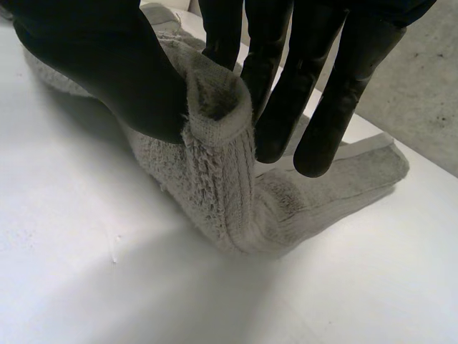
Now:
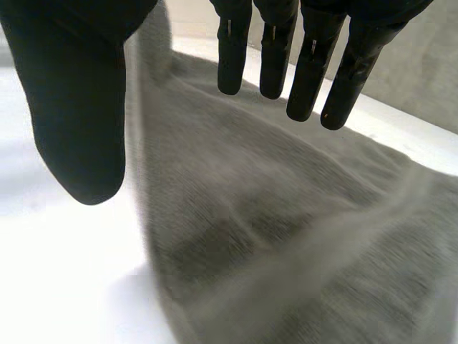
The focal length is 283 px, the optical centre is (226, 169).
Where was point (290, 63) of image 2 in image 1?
[245, 43]
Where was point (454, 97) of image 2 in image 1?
[388, 97]
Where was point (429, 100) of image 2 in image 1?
[367, 97]
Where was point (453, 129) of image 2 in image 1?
[384, 128]
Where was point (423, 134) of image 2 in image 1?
[355, 130]
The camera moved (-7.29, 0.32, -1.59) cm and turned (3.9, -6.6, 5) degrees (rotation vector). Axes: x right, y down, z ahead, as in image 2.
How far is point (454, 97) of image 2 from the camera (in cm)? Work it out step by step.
In image 1: (388, 97)
Lens distortion: small
With the camera's turn undone = (388, 97) rotated by (-3.9, 6.6, -5) degrees = (424, 97)
Shift in x = 424 − 454 = -30 px
Pixels from centre = 424 − 226 = 198 px
Depth = (focal length × move right − pixels from centre × move ahead) / shift = (283 × (-7.29) − 198 × (-1.59)) / (-30) = (-2063.07 − (-314.82)) / (-30) = -1748.25 / (-30) = 58.3 cm
